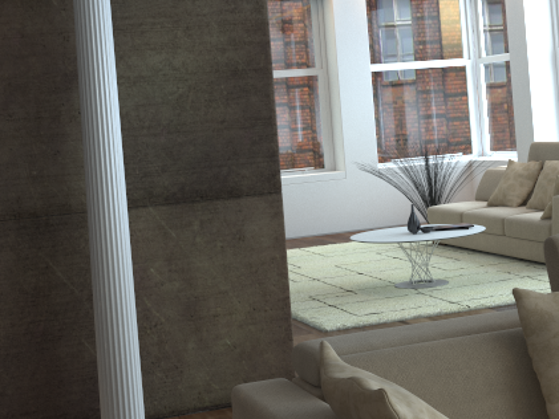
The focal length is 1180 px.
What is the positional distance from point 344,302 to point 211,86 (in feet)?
10.1

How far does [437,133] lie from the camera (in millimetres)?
13776

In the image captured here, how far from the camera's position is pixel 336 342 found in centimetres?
355

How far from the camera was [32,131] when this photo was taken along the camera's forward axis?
5433 millimetres

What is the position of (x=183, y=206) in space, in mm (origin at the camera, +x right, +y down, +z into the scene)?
(-452, -19, 5662)

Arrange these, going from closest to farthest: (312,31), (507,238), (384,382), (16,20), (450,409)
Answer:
1. (384,382)
2. (450,409)
3. (16,20)
4. (507,238)
5. (312,31)

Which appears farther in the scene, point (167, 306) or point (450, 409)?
point (167, 306)

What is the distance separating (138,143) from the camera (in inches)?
220

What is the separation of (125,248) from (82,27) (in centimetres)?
100

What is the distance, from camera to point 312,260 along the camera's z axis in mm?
10822

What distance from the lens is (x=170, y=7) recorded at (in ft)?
18.3

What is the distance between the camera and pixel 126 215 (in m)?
5.33

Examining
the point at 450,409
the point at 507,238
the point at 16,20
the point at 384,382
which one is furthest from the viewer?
the point at 507,238

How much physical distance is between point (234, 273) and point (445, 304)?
2591mm

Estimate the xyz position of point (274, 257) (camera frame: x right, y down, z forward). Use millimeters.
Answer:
(-24, 233, 5807)

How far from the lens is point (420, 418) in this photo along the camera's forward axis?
2.83 metres

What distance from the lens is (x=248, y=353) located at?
580cm

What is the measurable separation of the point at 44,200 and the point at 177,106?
29.5 inches

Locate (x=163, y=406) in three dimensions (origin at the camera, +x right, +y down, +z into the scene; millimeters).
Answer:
(-537, 918, 5690)

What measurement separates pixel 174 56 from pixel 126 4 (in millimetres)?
330

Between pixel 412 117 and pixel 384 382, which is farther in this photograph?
pixel 412 117

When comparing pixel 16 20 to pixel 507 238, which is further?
pixel 507 238

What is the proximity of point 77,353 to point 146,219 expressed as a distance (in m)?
0.68
